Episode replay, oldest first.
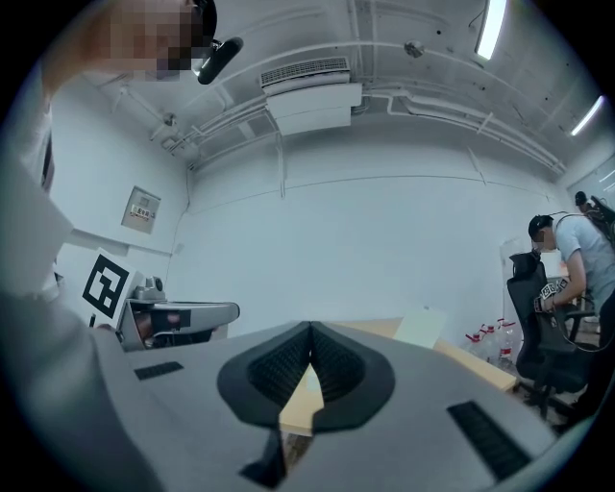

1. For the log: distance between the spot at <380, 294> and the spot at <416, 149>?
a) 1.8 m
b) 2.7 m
a)
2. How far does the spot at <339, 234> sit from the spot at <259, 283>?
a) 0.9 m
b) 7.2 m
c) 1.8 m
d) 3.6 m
a)
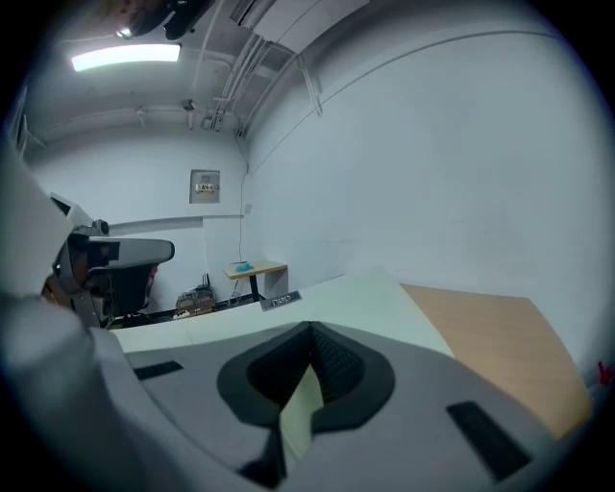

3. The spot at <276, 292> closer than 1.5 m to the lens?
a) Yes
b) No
b)
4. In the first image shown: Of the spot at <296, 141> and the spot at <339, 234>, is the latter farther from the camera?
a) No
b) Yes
a)
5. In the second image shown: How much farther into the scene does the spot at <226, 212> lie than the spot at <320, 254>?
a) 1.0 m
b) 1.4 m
a)
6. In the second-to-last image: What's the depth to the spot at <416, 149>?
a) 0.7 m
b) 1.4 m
b)
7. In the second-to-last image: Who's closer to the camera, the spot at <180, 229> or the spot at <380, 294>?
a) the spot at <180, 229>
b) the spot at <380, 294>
b)
